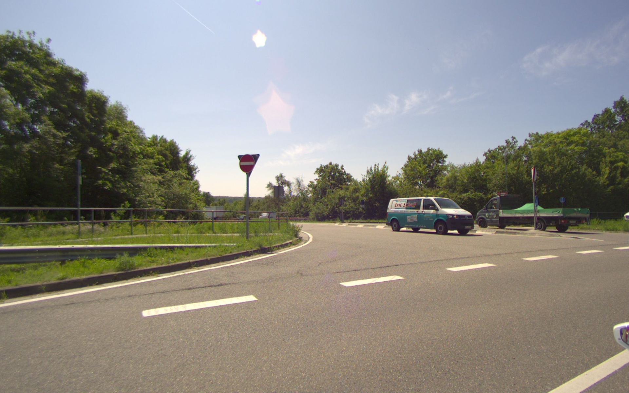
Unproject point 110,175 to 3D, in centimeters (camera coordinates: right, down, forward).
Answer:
(-1569, -172, 2449)

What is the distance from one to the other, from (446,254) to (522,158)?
36761 mm

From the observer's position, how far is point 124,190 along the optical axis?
71.2ft

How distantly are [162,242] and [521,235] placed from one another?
46.8ft

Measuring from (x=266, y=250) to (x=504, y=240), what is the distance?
893 centimetres

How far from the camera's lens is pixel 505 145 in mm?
43477

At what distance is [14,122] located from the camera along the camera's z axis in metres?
18.9

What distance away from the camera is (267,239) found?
33.4 ft

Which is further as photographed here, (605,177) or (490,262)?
(605,177)

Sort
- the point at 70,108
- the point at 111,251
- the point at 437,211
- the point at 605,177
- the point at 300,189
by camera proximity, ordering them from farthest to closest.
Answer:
the point at 300,189 > the point at 605,177 > the point at 70,108 > the point at 437,211 > the point at 111,251

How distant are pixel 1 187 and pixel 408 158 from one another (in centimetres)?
4573

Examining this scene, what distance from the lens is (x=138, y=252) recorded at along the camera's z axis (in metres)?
7.36

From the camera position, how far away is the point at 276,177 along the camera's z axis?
7302cm

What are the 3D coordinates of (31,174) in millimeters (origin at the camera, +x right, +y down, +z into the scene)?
(-16044, -1348, 18161)

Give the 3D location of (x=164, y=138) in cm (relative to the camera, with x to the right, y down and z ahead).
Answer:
(-1975, -753, 4195)

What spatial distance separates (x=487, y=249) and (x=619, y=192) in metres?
39.7

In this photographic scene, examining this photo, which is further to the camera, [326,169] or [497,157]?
[326,169]

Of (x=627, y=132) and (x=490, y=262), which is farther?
(x=627, y=132)

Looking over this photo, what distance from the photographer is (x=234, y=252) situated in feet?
27.5

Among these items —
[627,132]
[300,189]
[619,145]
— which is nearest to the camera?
[619,145]

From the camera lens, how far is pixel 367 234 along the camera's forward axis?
14602mm

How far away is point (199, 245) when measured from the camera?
27.4ft

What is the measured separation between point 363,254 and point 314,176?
50.4 meters
